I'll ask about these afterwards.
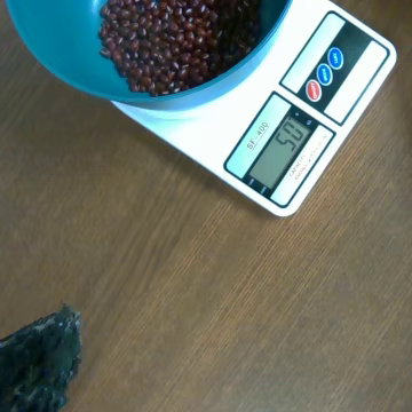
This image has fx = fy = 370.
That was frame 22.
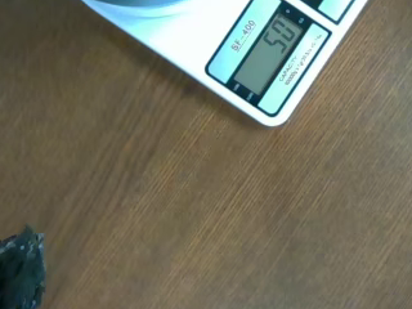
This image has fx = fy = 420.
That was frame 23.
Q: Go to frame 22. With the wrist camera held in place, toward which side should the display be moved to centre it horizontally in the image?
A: left
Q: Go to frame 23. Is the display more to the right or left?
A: right
